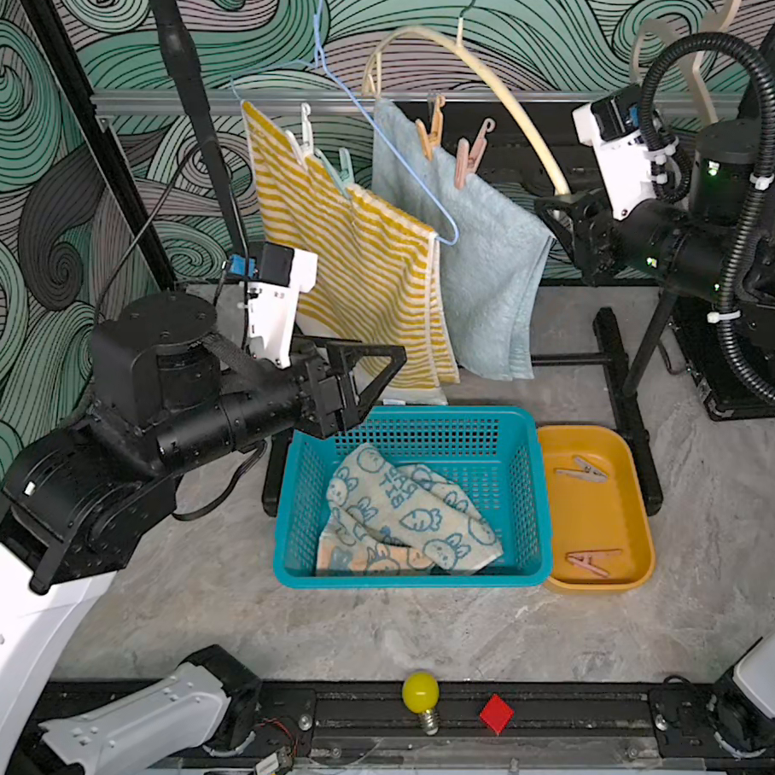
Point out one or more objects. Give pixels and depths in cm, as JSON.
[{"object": "bunny pattern towel", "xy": [386, 517], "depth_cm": 88.0}, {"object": "yellow plastic tray", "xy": [602, 530], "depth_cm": 90.3}, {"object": "green clothespin", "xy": [346, 173], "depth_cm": 67.0}, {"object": "teal perforated plastic basket", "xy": [492, 455], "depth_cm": 97.0}, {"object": "black base rail", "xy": [320, 725], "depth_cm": 75.3}]
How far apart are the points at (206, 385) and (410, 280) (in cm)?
30.7
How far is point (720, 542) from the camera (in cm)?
90.1
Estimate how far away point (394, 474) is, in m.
0.898
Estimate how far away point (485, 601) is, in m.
0.849
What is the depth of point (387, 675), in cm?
78.9
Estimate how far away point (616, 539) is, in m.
0.892
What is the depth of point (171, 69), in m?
0.593
